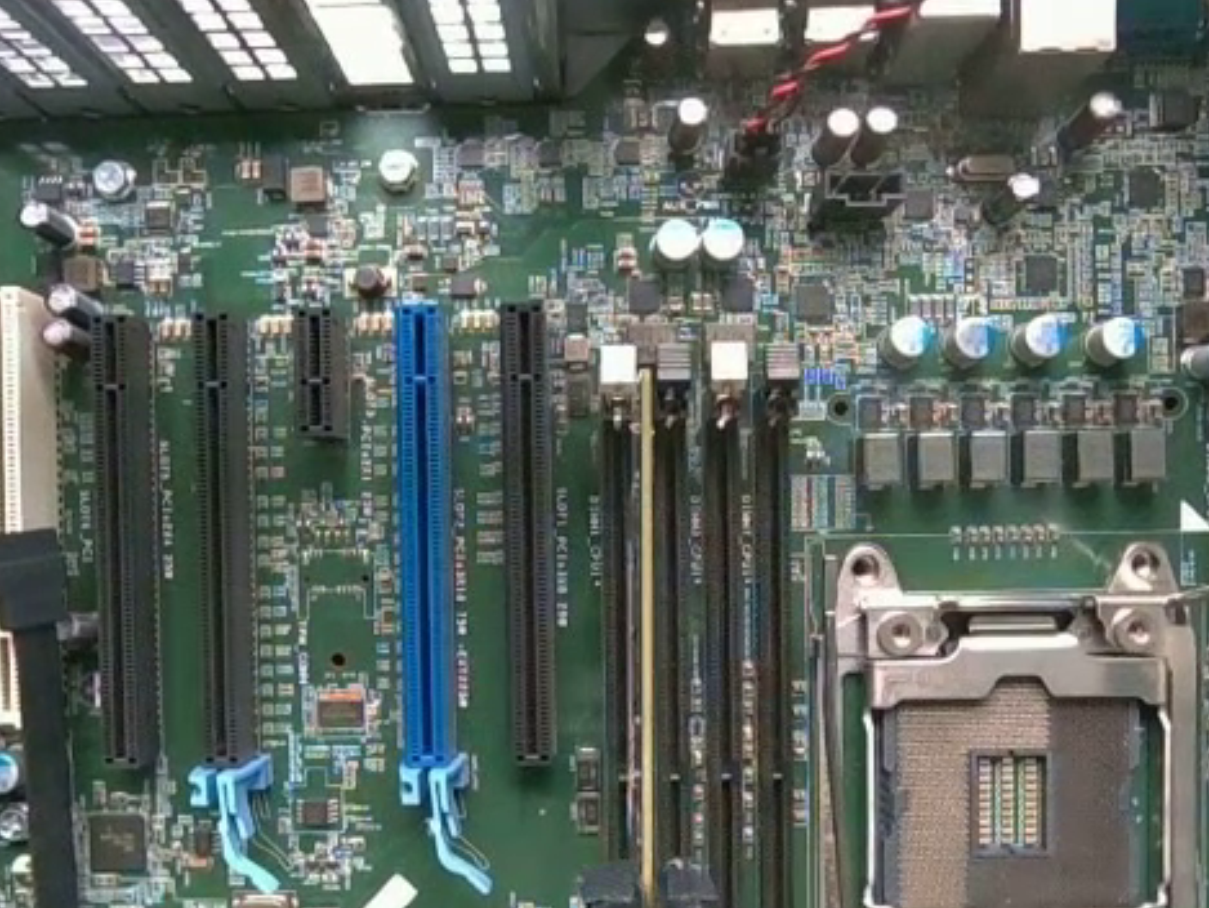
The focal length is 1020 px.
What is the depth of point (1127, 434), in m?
0.200
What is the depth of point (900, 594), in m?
0.204
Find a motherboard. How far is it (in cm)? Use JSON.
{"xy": [552, 493], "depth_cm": 20.5}
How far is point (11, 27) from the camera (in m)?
0.172
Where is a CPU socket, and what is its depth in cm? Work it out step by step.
Position in the image: (1016, 728)
Opposite edges: (864, 797), (1197, 797)
Apparent size = 1197 − 864 = 333 px
True size ≈ 6.8 cm
Distance = focal length × true size ÷ apparent size = 1020 × 6.8 ÷ 333 = 20.8 cm
